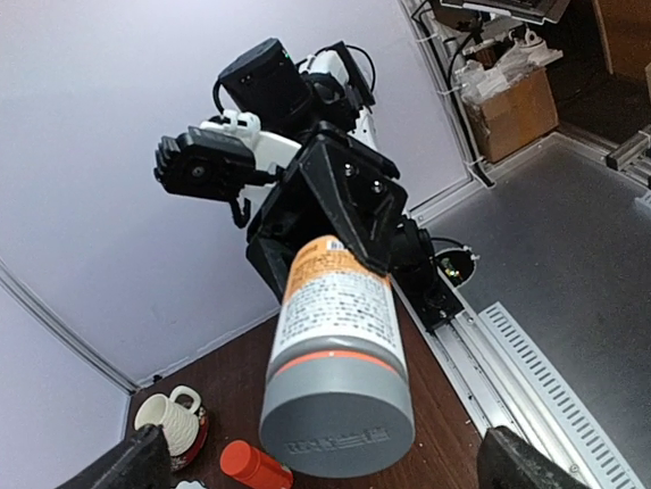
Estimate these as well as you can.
Is the labelled bottle at (337, 420) broader than 9 cm? Write 1 for yes and 0 for no.
Answer:
0
i need to know: does the labelled bottle at (337, 420) go farther from the camera or closer to the camera when it's moved to the orange label at (323, 257)?
Answer:
Farther
Measured from the camera, is the orange label at (323, 257) closer or farther than the small red bottle at (244, 462)?
Answer:
Closer
Which way in the image, up or down, should the robot move the labelled bottle at (337, 420) to put it at the orange label at (323, 257)?
Answer:
Up
Relative to the photo, should the orange label at (323, 257) be pushed down or up so it arrives at the small red bottle at (244, 462)?
Answer:
Down
